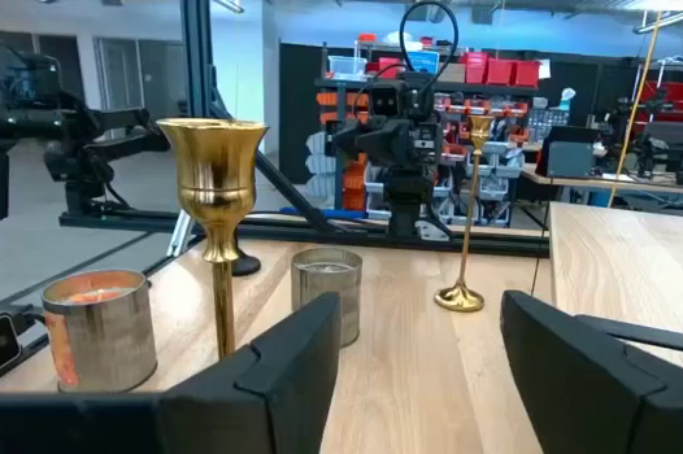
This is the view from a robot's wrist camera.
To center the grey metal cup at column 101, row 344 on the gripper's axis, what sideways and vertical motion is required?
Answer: Move 23.9 centimetres left and 15.0 centimetres down.
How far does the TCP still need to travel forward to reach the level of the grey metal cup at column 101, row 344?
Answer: 19.4 centimetres more.
